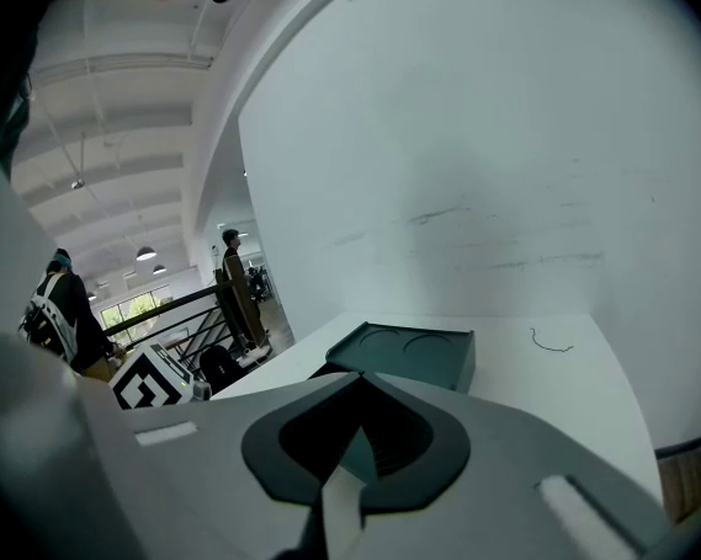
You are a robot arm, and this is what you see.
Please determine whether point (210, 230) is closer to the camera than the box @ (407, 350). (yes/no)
No

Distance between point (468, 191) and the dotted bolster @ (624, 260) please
No dotted bolster in view

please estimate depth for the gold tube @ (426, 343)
No gold tube visible

